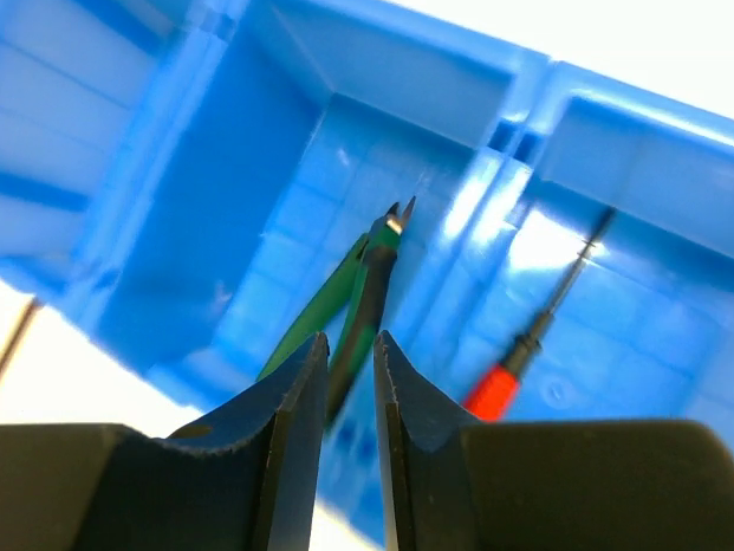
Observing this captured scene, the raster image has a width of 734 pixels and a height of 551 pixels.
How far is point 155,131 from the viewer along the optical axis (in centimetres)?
22.7

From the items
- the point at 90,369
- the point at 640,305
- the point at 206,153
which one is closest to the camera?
the point at 206,153

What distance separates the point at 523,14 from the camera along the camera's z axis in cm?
29.5

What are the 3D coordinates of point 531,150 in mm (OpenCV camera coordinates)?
(64, -48, 181)

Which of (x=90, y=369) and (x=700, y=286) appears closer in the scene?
(x=700, y=286)

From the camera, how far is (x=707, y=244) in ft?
0.822

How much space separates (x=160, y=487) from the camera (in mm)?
45

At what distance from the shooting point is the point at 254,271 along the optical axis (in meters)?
0.329

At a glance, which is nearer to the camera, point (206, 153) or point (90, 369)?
point (206, 153)

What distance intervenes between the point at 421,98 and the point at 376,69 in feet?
0.096

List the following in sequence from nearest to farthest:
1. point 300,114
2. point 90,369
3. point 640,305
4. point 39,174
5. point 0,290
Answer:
point 640,305 → point 300,114 → point 39,174 → point 90,369 → point 0,290

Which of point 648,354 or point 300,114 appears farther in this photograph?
point 300,114

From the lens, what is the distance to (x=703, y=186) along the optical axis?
0.638 ft

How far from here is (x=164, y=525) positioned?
47 mm

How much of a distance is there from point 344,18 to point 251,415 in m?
0.189

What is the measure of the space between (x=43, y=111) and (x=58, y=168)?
42mm

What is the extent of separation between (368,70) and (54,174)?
241 mm

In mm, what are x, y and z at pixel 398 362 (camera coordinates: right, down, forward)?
(8, 21, 114)

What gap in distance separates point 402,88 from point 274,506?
0.749ft

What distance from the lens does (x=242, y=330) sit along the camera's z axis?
32.8 cm

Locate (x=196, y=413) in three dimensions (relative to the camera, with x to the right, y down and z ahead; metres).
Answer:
(-0.102, 0.082, 0.277)

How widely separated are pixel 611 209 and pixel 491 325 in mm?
96

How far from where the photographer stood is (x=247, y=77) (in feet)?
0.798
